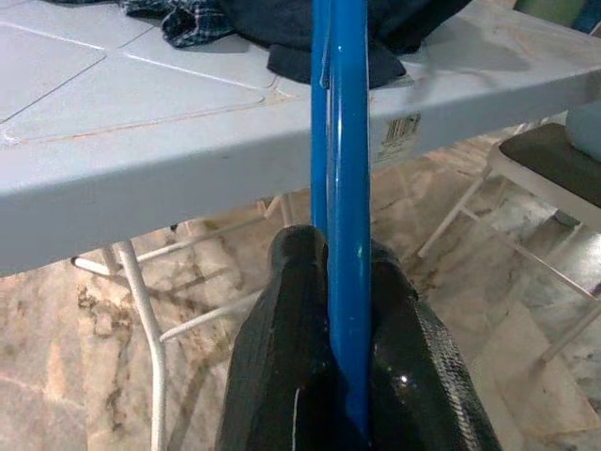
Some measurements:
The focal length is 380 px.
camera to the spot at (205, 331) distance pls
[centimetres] 91.4
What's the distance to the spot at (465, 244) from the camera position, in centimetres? 121.6
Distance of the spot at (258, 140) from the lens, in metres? 0.202
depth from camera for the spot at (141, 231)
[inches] 7.6
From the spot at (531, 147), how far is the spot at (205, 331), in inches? 35.0
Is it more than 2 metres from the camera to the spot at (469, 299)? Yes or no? no
